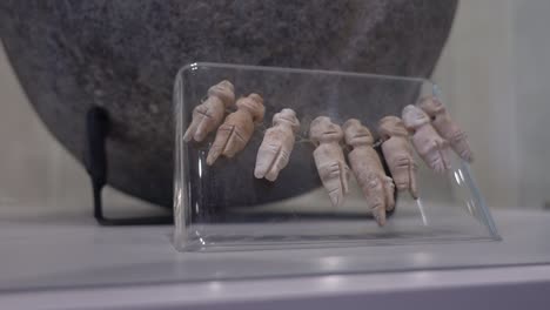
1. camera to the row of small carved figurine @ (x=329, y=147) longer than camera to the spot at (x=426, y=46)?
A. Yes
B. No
B
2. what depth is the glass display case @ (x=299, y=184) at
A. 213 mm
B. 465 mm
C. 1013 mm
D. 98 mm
B
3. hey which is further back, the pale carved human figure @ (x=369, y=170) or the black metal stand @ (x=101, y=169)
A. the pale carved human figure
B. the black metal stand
B
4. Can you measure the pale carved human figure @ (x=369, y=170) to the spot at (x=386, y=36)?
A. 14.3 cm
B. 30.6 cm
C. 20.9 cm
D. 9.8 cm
D
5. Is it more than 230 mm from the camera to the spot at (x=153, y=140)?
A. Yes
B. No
A
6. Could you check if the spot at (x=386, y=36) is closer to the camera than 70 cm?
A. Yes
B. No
A
